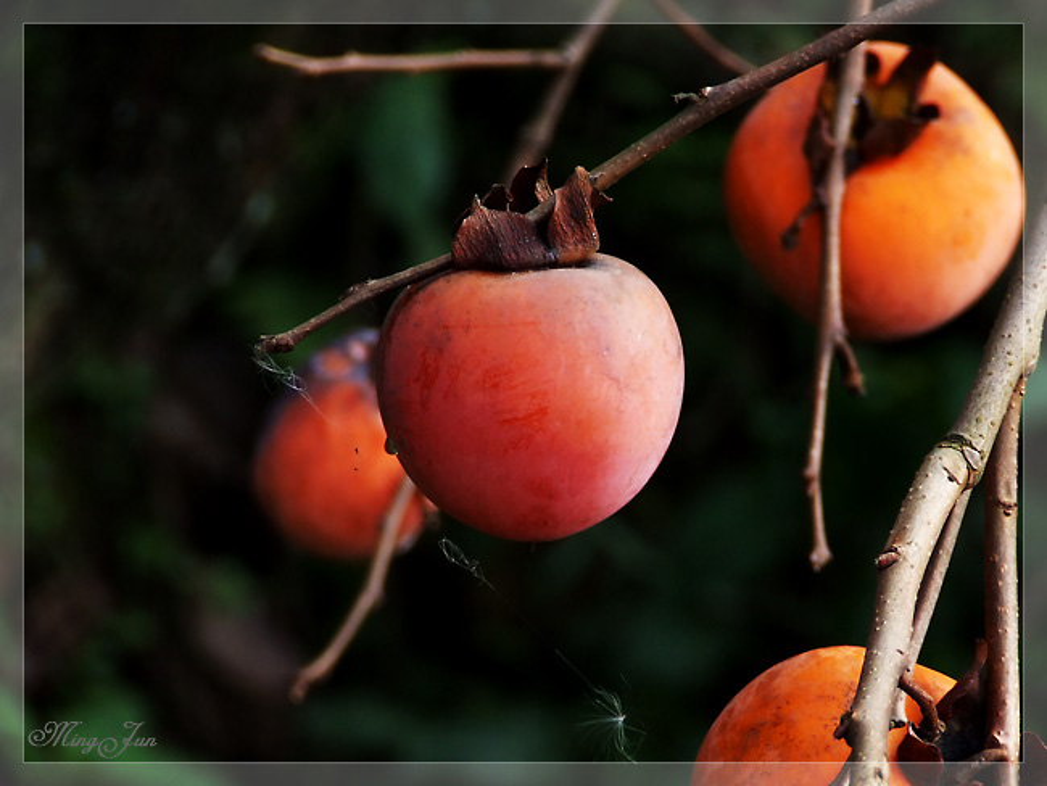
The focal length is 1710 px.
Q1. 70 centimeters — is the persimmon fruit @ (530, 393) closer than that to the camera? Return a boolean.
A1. true

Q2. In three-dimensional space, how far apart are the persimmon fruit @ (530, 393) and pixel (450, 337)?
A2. 2.1 centimeters

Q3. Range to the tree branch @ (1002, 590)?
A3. 36.1 centimeters

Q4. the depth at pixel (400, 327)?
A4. 36.5 centimeters

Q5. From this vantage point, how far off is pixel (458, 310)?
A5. 35.8 centimeters

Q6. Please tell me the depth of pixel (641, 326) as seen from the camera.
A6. 36.0 centimeters

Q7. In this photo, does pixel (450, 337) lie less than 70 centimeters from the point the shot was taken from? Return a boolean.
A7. true

